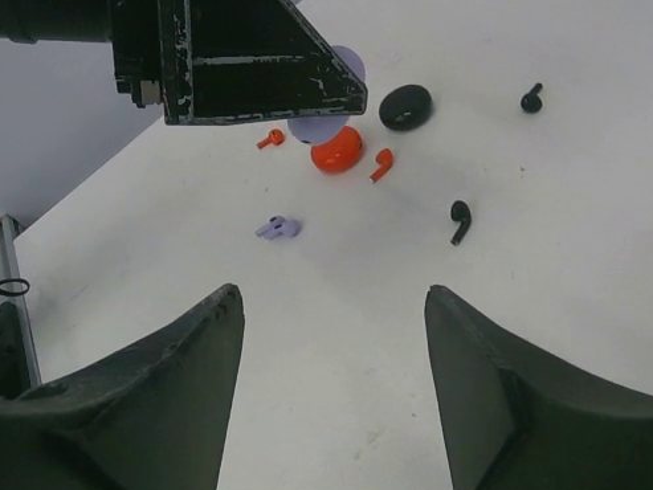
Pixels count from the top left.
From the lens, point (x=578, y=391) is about 0.08 meters away.
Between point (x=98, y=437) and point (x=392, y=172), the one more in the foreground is point (x=98, y=437).
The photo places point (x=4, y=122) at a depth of 0.68 meters.
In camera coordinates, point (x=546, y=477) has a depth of 0.07 meters.
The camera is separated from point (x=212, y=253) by 0.48 meters.
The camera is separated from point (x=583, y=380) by 0.08 meters.
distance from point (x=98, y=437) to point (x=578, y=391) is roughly 0.07 meters
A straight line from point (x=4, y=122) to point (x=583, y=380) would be 0.78 meters long.
